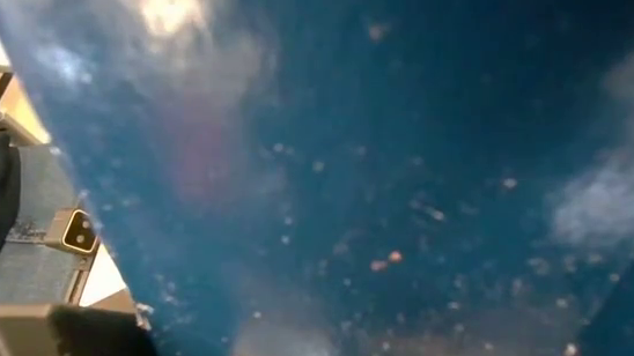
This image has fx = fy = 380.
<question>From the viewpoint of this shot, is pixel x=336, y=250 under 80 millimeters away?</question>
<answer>yep</answer>
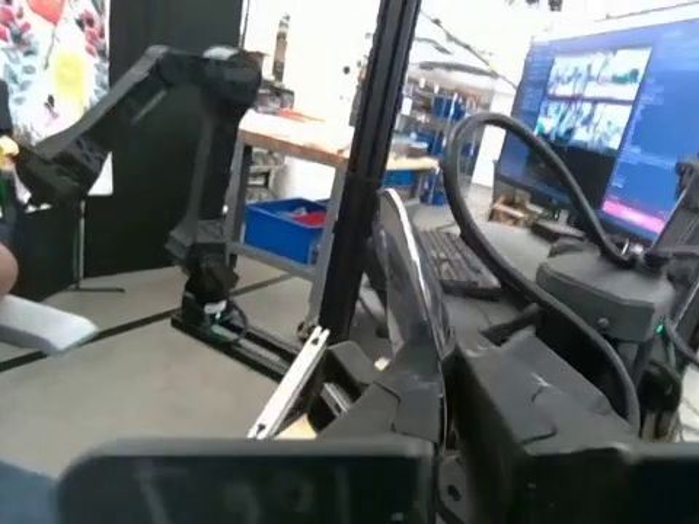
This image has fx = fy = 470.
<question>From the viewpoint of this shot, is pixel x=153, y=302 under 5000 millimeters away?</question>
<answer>yep</answer>
